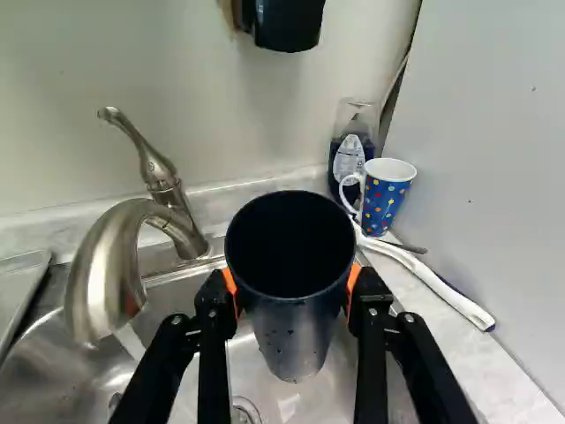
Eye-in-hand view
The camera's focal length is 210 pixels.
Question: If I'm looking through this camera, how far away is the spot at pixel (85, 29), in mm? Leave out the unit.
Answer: 260

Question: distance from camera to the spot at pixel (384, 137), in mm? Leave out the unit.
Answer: 446

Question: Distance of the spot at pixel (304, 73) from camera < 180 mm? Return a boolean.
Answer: False

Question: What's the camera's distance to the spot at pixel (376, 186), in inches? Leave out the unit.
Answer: 14.5

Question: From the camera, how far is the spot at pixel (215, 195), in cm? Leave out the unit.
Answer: 44.4

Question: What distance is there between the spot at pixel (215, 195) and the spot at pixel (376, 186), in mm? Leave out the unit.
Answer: 317

